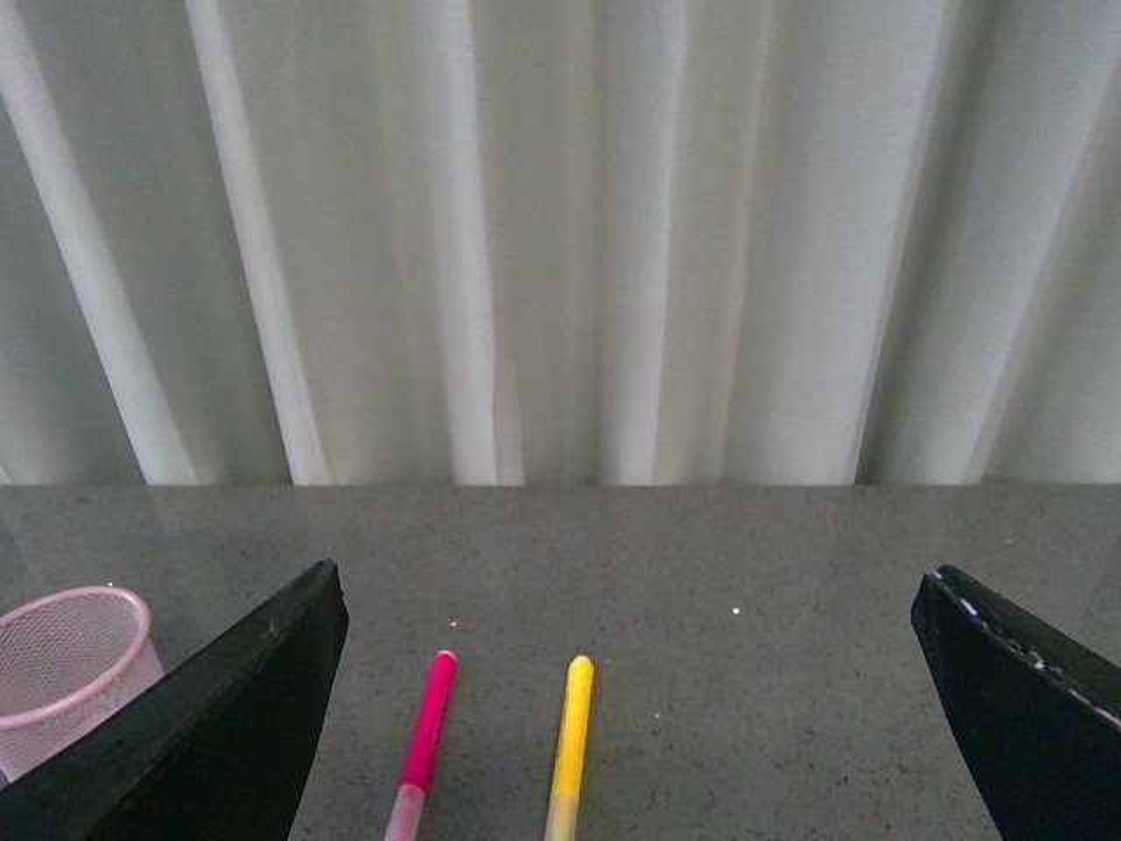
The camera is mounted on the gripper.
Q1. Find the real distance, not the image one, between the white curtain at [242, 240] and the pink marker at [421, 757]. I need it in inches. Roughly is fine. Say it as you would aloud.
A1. Fifteen inches

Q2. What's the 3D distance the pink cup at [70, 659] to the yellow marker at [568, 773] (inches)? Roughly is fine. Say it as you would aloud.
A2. Eleven inches

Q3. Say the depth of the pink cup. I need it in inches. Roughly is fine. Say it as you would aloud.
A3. Fifteen inches

